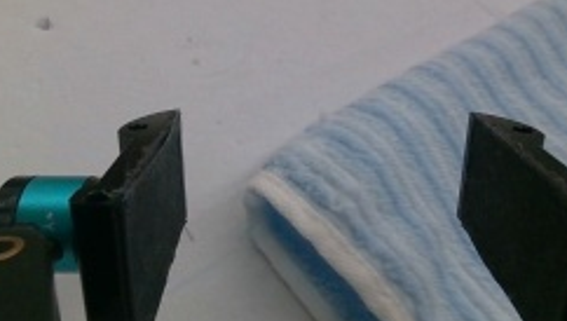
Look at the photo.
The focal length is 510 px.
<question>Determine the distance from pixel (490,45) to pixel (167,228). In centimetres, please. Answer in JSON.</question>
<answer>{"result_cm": 18.0}</answer>
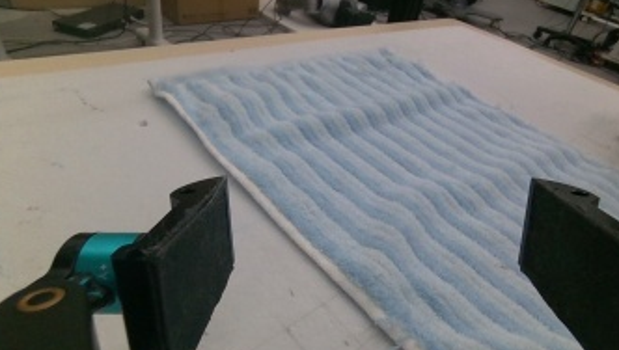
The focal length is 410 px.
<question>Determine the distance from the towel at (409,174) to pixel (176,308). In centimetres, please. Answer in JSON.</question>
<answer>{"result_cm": 21.2}</answer>
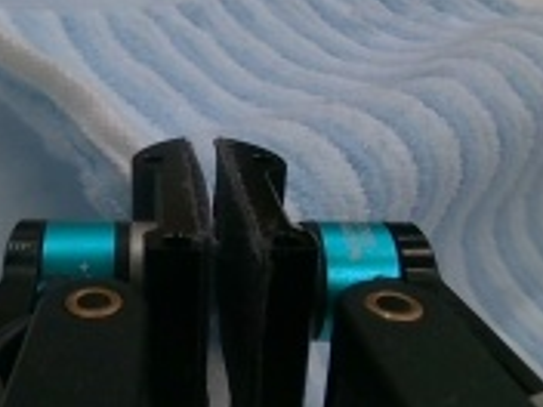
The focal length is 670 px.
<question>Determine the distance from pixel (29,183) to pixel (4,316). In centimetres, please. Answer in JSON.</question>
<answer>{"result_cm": 10.5}</answer>
